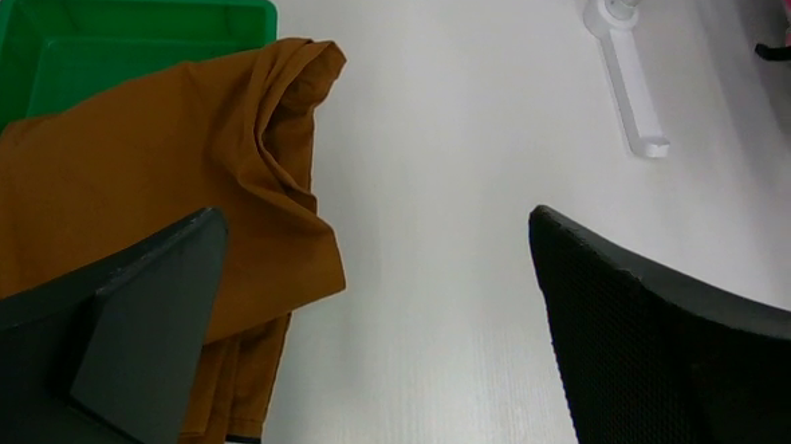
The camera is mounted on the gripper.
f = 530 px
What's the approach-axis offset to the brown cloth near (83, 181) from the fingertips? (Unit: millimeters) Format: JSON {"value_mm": 139}
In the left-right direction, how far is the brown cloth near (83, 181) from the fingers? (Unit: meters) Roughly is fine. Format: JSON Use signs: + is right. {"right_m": -0.21}
